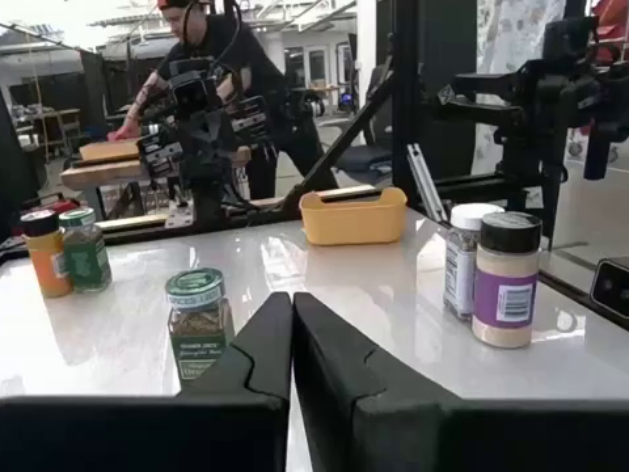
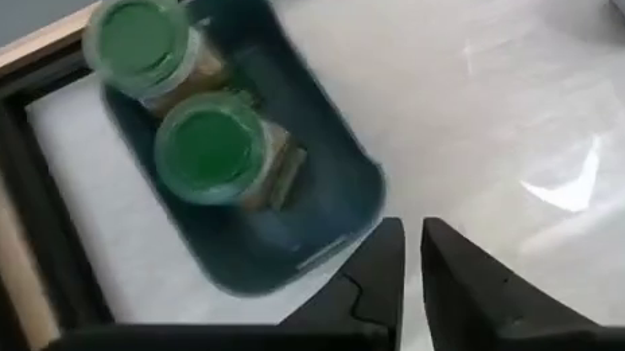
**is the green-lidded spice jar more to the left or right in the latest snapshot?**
Left.

